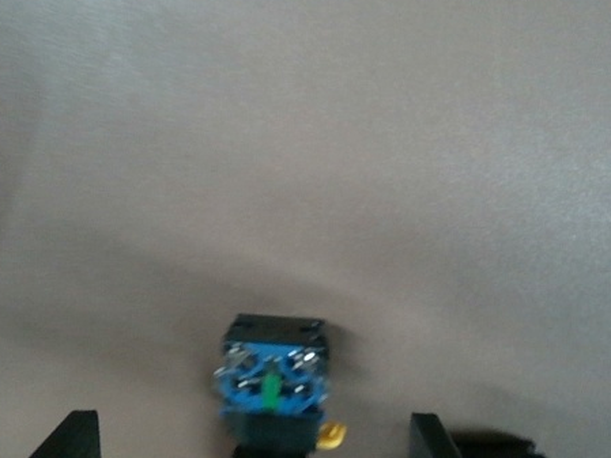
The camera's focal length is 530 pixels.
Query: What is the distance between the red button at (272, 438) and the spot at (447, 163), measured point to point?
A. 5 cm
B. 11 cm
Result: B. 11 cm
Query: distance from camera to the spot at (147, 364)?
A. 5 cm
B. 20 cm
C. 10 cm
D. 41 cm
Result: B. 20 cm
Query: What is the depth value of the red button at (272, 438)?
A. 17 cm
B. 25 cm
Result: A. 17 cm
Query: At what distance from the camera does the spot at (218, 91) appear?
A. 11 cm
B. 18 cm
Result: B. 18 cm
